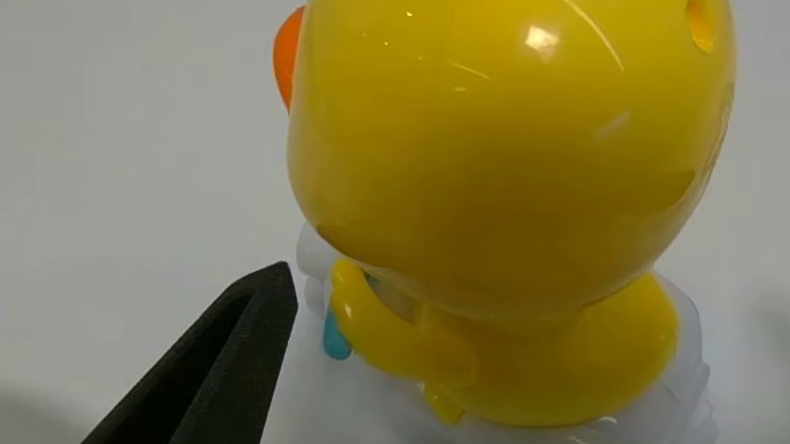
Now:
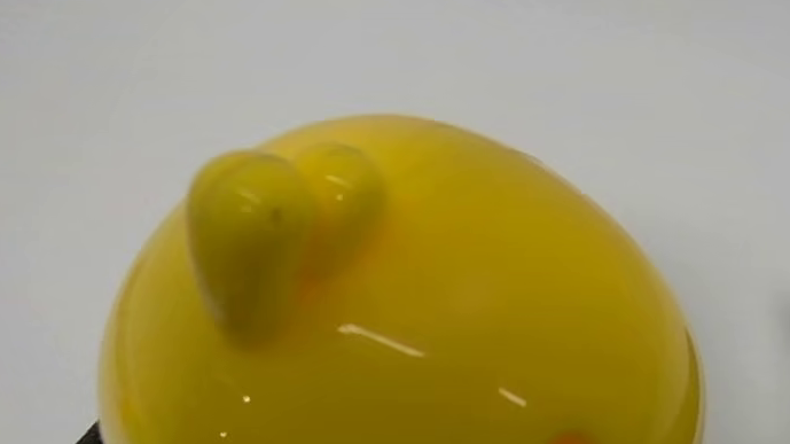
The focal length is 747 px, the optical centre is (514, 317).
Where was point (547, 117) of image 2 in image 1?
out of view
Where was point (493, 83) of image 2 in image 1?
out of view
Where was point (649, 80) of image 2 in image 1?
out of view
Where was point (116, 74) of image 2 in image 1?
out of view
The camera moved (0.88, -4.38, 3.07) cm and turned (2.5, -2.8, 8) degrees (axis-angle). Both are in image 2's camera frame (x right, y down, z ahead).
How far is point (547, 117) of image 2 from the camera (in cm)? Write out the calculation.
Match in image 1: out of view, so can't triangulate
Estimated depth ≈ 22.7 cm
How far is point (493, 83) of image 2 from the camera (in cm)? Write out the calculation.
Match in image 1: out of view, so can't triangulate
Estimated depth ≈ 23.8 cm
